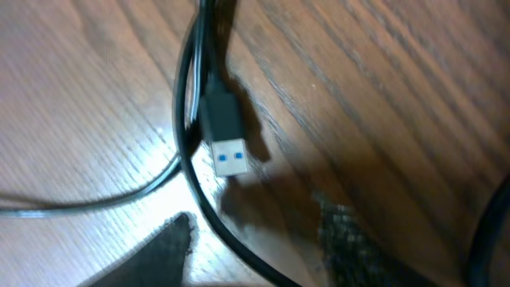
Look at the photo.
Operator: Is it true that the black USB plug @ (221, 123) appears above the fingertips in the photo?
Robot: Yes.
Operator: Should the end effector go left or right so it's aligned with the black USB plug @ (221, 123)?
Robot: Left.
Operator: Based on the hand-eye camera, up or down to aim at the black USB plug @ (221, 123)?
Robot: Up.
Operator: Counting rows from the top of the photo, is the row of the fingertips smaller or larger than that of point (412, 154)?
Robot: Larger.
